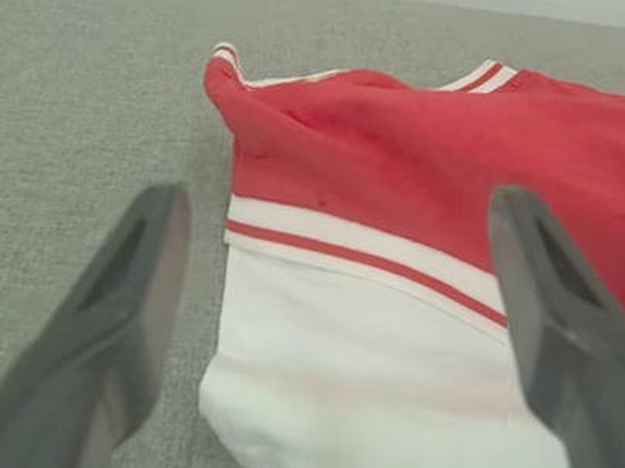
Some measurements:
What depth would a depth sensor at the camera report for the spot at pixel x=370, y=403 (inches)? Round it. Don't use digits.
Eight inches.
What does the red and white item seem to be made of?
Soft fabric
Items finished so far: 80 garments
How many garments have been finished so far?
80 garments have been finished so far.
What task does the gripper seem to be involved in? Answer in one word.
Folding
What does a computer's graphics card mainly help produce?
Images on the screen
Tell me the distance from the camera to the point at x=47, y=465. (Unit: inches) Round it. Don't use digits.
Three inches.
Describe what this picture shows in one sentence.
A red and white garment with striped trim lies on a grey surface, with two blurry gripper fingers in the foreground.
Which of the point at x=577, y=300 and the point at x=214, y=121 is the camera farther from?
The point at x=214, y=121.
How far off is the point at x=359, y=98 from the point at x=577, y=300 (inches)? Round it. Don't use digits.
Six inches.
